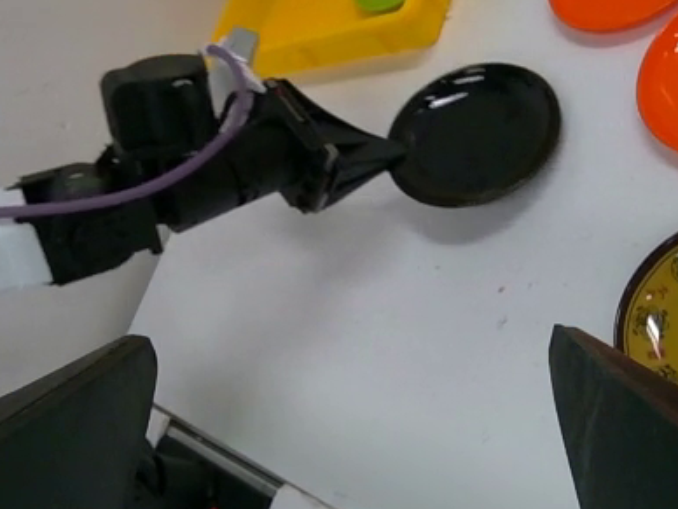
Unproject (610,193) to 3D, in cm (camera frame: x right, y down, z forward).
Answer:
(20.0, -4.5, 49.7)

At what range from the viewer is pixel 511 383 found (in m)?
0.494

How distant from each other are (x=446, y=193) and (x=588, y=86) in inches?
5.66

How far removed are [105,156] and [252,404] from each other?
298mm

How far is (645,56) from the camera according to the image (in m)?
0.505

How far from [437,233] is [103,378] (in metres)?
0.493

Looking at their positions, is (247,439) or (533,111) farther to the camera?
(247,439)

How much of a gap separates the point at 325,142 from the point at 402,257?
0.141 metres

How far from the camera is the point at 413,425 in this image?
1.769 ft

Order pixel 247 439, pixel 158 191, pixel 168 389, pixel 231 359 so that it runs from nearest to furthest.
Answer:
pixel 158 191 < pixel 247 439 < pixel 231 359 < pixel 168 389

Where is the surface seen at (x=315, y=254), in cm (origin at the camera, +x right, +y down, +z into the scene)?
(-2.3, 0.0, 70.1)

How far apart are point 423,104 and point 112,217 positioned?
29.7cm

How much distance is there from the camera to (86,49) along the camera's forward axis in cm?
86.9

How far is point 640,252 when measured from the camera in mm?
464

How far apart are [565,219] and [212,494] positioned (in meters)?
0.412

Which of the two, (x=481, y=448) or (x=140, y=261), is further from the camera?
(x=140, y=261)

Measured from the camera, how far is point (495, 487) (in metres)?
0.471

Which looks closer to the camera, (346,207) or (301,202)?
(301,202)

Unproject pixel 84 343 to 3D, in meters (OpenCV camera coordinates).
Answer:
(-0.326, 0.115, 0.901)

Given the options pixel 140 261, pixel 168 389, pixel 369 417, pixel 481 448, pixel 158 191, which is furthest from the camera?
pixel 140 261

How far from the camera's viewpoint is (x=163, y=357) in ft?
2.689

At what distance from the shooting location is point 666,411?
92mm

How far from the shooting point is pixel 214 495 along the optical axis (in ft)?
2.161
